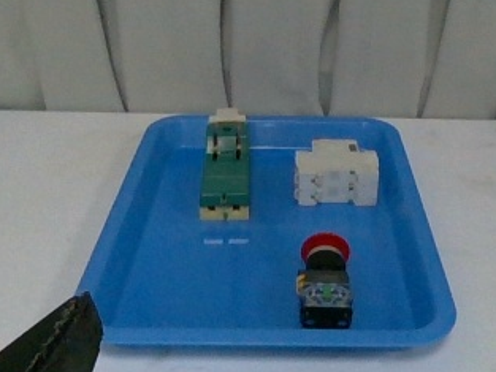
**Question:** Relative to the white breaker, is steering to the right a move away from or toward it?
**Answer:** toward

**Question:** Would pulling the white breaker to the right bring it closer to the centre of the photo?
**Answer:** no

